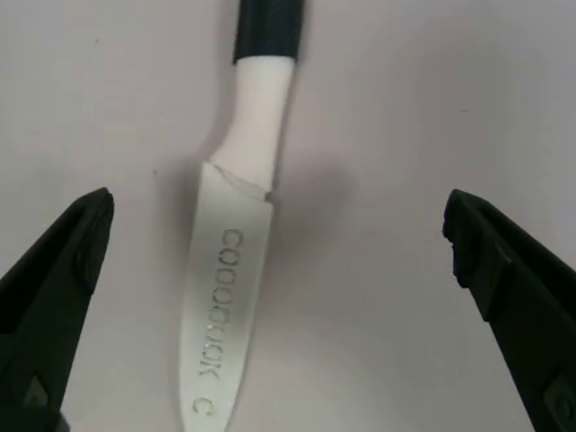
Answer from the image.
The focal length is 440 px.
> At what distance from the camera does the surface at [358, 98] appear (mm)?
165 mm
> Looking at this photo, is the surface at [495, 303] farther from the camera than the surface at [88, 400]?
No
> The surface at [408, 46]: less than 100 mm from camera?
No
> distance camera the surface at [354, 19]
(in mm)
163 mm
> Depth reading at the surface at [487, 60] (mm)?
169 mm
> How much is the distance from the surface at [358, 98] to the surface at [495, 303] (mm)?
90 mm
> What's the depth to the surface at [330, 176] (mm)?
166 mm
